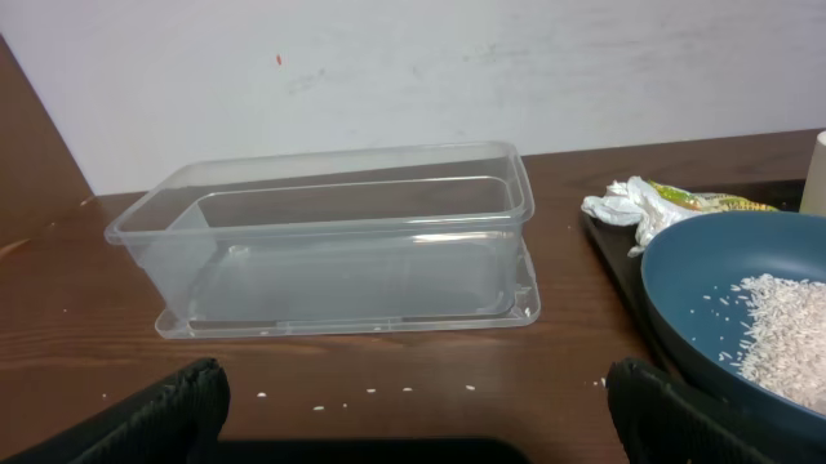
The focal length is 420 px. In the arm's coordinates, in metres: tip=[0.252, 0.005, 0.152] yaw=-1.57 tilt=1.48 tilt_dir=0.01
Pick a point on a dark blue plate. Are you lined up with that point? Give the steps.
Dark blue plate: at (724, 246)
Going straight down, the gripper lands: below the picture
Offset right in the picture ≈ 0.238 m
Offset up in the picture ≈ 0.217 m
Picture right, in the arm's axes = (cos(yaw), sin(yaw)) = (cos(-1.57), sin(-1.57)) = (0.001, -1.000)
Picture up, in the arm's axes = (-sin(yaw), cos(yaw)) = (1.000, 0.001)
Move = offset right * picture right + offset up * picture up = 0.238 * (0.001, -1.000) + 0.217 * (1.000, 0.001) = (0.217, -0.238) m
Target = tip + move = (0.252, 0.005) + (0.217, -0.238) = (0.469, -0.233) m
Length of the move = sqrt(0.217^2 + (-0.238)^2) = 0.322 m
Lined up (within 0.02 m)? 0.322 >= 0.02, so no
